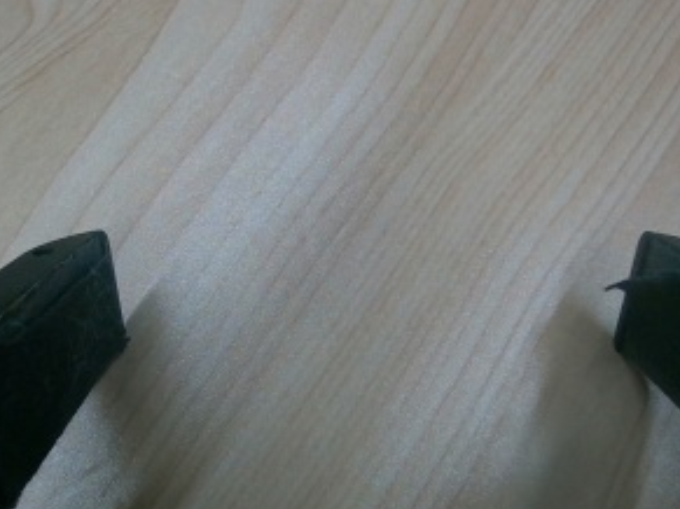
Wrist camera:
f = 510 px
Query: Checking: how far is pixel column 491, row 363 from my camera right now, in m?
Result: Maybe 0.09 m.
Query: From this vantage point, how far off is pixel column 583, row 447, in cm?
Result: About 9 cm from the camera.
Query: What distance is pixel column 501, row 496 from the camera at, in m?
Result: About 0.09 m from the camera.
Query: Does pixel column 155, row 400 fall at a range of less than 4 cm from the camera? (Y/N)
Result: N
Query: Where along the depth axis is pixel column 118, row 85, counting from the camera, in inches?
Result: 5 in, roughly.
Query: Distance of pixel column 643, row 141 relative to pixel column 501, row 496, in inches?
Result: Just about 3 in.
